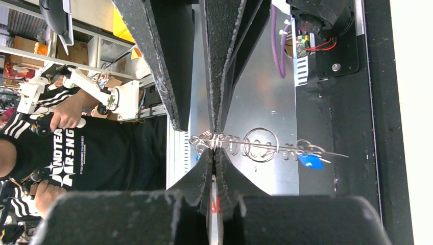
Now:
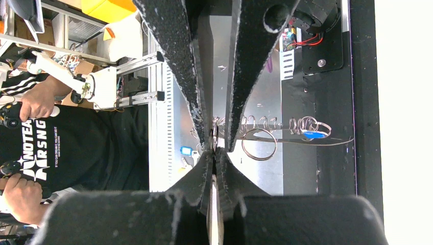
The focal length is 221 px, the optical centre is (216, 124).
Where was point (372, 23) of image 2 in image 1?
[389, 25]
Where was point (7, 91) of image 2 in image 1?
[44, 103]
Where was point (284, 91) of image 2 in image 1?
[298, 97]
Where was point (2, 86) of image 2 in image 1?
[40, 98]
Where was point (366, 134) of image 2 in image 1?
[388, 140]
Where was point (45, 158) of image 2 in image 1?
[71, 165]
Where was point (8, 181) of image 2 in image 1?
[39, 187]
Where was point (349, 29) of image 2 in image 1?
[364, 33]
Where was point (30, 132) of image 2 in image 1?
[60, 140]
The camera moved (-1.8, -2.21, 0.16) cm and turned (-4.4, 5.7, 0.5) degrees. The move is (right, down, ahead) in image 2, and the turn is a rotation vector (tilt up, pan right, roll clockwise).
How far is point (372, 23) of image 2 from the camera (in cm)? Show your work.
Match in image 1: (389, 25)
Lens distortion: small
Without the rotation = (389, 25) rotated by (4.4, -5.7, -0.5) degrees = (361, 10)
Shift in y = 10 - 23 = -13 px
Pixels from centre = 10 - 124 = -114 px
Depth = (focal length · move down - pixels from centre · move ahead) / shift = (221 · (-2.21) - (-114) · 0.16) / (-13) = (-488.41 - (-18.24)) / (-13) = -470.17 / (-13) = 36.2 cm
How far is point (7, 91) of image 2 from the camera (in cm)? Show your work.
Match in image 1: (44, 103)
Lens distortion: small
Without the rotation = (44, 103) rotated by (4.4, -5.7, -0.5) degrees = (3, 85)
Shift in y = 85 - 91 = -6 px, too small to triangulate
Estimated depth ≈ 78.8 cm
